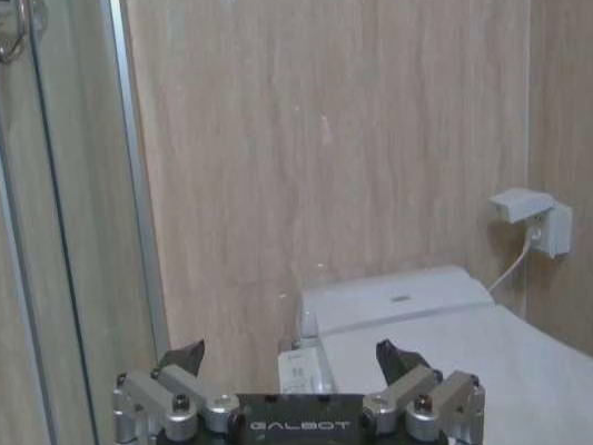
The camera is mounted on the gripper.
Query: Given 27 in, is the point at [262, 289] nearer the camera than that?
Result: No
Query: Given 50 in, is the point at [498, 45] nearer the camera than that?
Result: Yes
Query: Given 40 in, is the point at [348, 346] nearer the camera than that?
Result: Yes
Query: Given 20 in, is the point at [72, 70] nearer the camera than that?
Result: No
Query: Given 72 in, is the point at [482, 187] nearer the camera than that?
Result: Yes
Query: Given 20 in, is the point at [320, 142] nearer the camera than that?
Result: No
